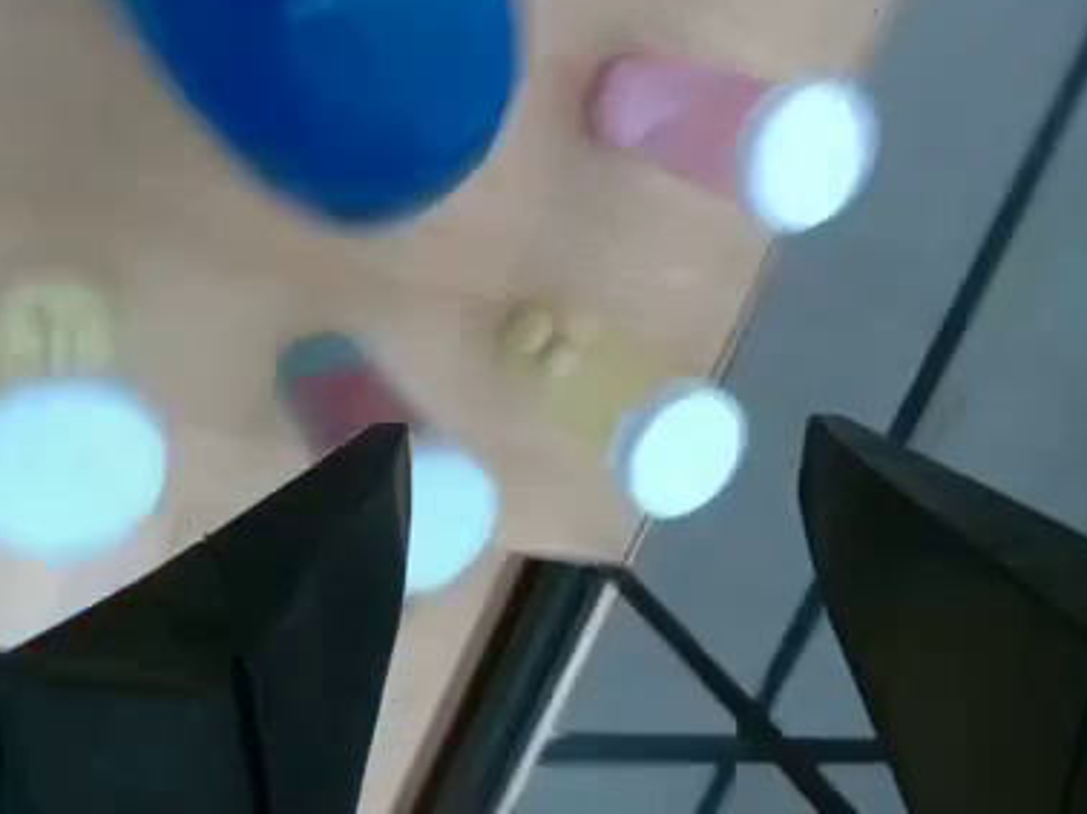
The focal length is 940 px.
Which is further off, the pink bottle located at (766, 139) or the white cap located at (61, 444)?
Measured from the camera, the farther of the pink bottle located at (766, 139) and the white cap located at (61, 444) is the pink bottle.

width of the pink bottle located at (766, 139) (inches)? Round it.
The pink bottle located at (766, 139) is approximately 1in in width.

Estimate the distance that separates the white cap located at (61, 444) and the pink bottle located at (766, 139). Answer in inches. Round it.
distance from the white cap located at (61, 444) to the pink bottle located at (766, 139) is roughly 5in

